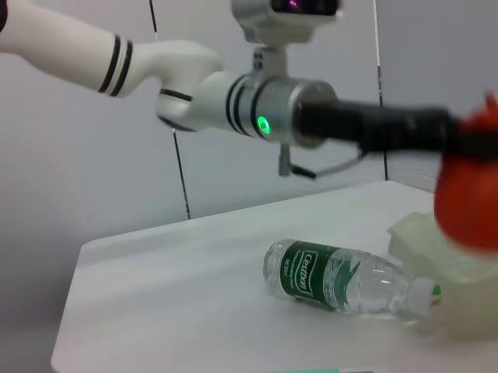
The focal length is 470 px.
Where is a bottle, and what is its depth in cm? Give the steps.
Location: (353, 281)
Edges: (263, 261), (437, 300)
Size in pixels = √((437 − 263)² + (300 − 261)²) = 178 px
Physical size ≈ 18.5 cm
Depth = focal length × physical size / size in pixels = 470 × 18.5 / 178 = 48.8 cm
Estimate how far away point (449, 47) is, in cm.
73.0
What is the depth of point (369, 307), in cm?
44.5
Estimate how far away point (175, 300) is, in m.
0.558
